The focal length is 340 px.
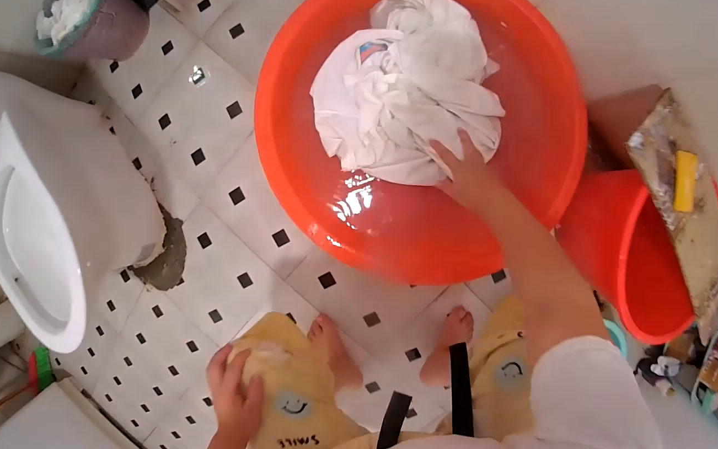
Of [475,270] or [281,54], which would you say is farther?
[475,270]

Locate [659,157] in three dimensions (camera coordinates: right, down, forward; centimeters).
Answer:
(47.9, -11.4, 37.4)

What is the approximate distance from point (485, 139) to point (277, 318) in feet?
1.786

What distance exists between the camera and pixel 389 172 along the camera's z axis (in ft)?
2.162

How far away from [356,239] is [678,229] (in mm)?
661

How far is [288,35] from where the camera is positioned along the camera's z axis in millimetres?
587

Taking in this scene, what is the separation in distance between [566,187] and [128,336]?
1.306 m

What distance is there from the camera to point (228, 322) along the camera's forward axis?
852mm

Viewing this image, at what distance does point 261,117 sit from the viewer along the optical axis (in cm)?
61.5

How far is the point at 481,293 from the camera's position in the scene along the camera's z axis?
84.3 cm

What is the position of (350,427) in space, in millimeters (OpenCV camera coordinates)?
(-16, 323, 472)

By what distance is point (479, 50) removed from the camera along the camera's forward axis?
1.948 ft

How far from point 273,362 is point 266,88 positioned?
1.617 feet

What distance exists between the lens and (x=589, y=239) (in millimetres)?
567

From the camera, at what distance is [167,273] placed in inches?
32.76

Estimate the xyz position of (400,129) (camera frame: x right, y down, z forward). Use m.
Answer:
(0.080, -0.183, 0.635)

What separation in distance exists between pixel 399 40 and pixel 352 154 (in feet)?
0.867

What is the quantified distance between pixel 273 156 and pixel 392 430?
0.517 metres

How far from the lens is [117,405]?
3.121ft
